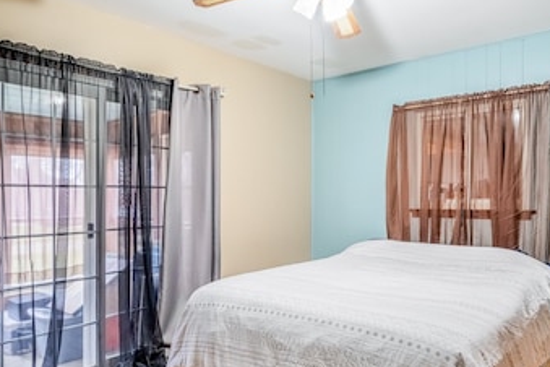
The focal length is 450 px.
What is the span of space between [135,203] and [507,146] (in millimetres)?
2734

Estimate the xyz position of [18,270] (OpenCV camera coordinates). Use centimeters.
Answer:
(-143, 49, 254)

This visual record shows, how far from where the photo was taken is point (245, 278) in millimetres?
2643

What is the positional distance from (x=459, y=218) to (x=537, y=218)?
547 millimetres

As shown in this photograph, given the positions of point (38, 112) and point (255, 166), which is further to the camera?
point (255, 166)

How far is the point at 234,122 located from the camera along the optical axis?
3.91 m

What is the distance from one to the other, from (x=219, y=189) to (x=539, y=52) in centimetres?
265

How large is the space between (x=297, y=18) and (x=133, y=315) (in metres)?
2.31

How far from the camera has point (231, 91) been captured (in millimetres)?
3901

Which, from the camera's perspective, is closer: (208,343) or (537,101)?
(208,343)

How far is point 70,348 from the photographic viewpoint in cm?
280

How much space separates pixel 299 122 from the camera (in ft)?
14.9

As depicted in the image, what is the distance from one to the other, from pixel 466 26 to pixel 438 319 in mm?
2248

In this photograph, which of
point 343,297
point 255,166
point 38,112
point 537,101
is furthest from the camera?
point 255,166

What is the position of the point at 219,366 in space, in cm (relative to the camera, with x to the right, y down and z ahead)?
(-28, 94, 227)

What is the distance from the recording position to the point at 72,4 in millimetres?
2939

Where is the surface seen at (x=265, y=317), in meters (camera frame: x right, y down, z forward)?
(-0.04, 0.65, 2.15)

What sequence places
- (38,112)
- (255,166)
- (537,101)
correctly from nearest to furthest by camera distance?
1. (38,112)
2. (537,101)
3. (255,166)

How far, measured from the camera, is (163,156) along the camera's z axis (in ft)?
10.8

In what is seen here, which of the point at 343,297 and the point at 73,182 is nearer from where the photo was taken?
the point at 343,297

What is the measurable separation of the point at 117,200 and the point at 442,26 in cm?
255

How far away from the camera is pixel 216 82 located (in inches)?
149

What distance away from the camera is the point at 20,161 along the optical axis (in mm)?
2579
